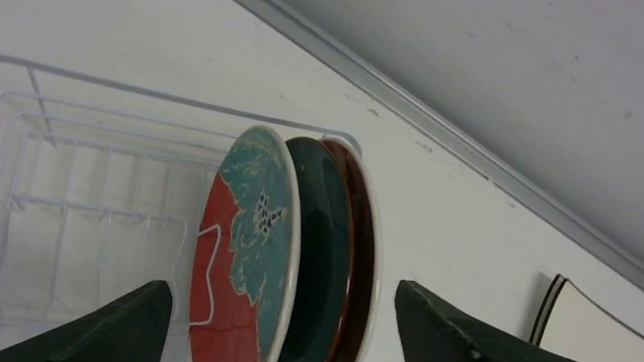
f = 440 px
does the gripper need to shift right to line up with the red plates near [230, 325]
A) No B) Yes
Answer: A) No
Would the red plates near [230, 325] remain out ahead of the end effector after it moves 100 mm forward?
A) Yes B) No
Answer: B) No
